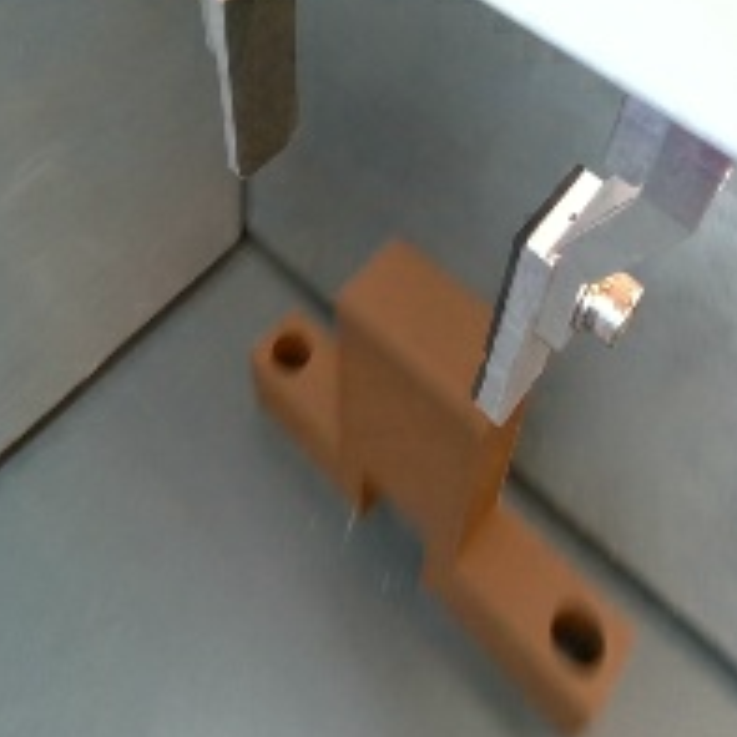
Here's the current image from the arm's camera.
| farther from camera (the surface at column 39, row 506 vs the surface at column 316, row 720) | surface at column 39, row 506 |
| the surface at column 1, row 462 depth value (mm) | 276 |
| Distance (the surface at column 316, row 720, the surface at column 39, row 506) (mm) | 150 |
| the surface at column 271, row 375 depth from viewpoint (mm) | 268 |
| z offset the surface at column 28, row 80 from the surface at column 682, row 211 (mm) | 185 |
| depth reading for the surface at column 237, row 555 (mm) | 257 |
